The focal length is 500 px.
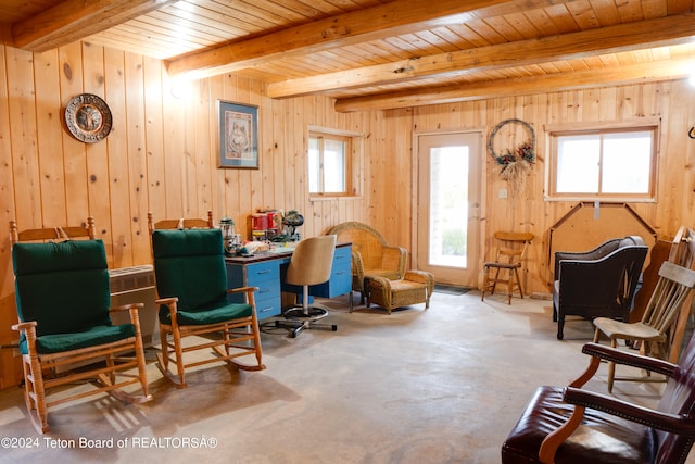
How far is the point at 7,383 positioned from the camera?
3.31 metres

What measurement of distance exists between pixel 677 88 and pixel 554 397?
4376 millimetres

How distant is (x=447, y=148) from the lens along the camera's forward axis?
639 centimetres

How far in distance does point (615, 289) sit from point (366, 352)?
6.88 feet

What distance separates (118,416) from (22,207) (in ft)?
5.20

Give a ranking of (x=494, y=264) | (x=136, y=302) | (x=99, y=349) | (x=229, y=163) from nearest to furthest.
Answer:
(x=99, y=349) < (x=136, y=302) < (x=229, y=163) < (x=494, y=264)

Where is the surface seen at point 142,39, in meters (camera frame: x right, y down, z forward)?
(-1.48, -1.39, 3.61)

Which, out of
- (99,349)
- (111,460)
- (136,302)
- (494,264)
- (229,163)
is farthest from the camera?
(494,264)

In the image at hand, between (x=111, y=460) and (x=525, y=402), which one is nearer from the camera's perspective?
(x=111, y=460)

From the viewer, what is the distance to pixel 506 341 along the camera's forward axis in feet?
13.7

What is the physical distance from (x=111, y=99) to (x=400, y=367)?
297 cm

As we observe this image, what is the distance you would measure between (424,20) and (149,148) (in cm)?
248

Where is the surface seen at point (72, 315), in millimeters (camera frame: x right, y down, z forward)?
(-1736, 527, 3137)

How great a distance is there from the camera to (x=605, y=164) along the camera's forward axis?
550cm

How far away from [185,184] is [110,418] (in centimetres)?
213

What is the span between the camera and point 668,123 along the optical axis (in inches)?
199

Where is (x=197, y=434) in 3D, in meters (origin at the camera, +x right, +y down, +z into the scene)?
(-0.80, 1.07, 2.64)

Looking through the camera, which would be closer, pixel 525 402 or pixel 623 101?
pixel 525 402

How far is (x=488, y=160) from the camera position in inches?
240

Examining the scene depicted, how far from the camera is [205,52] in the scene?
3906 millimetres

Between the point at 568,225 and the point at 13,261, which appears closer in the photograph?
the point at 13,261

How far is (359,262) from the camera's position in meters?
5.35

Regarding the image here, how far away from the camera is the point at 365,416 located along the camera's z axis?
283 cm
